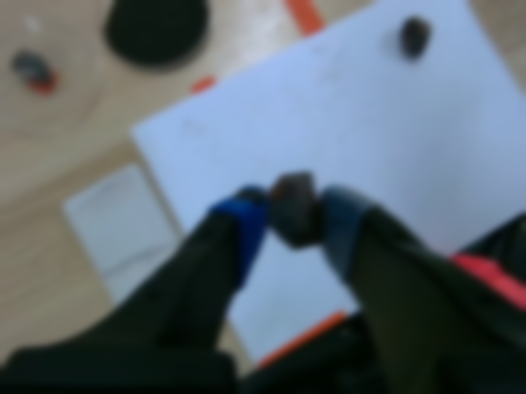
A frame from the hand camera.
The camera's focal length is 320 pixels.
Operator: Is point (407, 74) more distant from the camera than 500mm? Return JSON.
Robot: {"estimate": false}
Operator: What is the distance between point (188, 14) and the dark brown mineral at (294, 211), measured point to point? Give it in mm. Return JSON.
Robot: {"estimate_mm": 212}
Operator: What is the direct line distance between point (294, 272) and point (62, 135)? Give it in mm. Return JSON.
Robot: {"estimate_mm": 209}
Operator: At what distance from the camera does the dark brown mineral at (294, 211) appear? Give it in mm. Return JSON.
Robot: {"estimate_mm": 132}
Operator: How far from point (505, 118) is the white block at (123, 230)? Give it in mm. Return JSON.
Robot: {"estimate_mm": 316}
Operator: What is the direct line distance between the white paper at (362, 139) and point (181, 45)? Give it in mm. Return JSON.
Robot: {"estimate_mm": 163}
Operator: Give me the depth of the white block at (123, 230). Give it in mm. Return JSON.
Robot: {"estimate_mm": 229}
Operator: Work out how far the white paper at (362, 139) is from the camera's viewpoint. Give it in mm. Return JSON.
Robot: {"estimate_mm": 258}
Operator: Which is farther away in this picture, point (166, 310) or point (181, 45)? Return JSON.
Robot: {"estimate": "point (181, 45)"}
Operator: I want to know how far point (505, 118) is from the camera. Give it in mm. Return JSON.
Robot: {"estimate_mm": 266}
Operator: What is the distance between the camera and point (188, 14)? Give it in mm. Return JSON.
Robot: {"estimate_mm": 257}
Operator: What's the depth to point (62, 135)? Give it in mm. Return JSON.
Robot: {"estimate_mm": 248}
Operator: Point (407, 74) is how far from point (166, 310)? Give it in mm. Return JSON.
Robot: {"estimate_mm": 271}
